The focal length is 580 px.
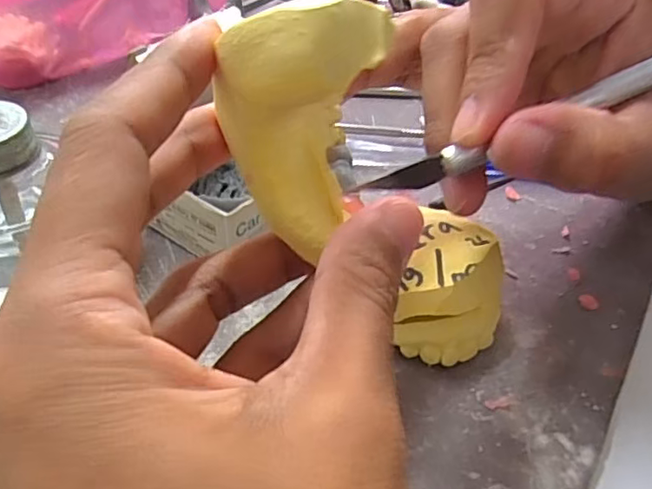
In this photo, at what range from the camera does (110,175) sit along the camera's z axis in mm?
103

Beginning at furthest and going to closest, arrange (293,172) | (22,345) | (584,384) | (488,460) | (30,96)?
(30,96) > (584,384) > (488,460) > (293,172) > (22,345)

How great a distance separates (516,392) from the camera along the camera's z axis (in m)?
0.201

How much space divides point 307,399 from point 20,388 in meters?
0.045

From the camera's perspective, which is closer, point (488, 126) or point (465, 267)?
point (488, 126)

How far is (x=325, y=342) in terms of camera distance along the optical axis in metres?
0.110

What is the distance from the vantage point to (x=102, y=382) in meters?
0.086

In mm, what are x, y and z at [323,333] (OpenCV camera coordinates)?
(0, 17, 112)

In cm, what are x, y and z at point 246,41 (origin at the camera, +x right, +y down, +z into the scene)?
(-1.6, -4.0, 11.5)

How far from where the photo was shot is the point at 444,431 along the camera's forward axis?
7.49 inches

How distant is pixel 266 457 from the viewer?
0.296ft

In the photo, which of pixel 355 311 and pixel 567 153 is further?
pixel 567 153

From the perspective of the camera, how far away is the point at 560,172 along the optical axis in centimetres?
14.8

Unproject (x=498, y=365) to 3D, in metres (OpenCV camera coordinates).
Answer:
(0.062, 0.043, 0.208)

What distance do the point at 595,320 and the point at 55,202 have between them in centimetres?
19.9

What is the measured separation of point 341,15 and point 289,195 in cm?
4.8

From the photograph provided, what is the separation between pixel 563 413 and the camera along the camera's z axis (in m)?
0.195

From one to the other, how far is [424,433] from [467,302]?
45 millimetres

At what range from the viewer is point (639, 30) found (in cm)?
16.5

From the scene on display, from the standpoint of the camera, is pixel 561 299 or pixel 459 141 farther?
pixel 561 299

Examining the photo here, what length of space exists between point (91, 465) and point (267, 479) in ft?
0.083

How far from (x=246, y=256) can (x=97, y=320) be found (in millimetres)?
64

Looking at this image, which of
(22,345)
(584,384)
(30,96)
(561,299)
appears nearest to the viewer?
(22,345)
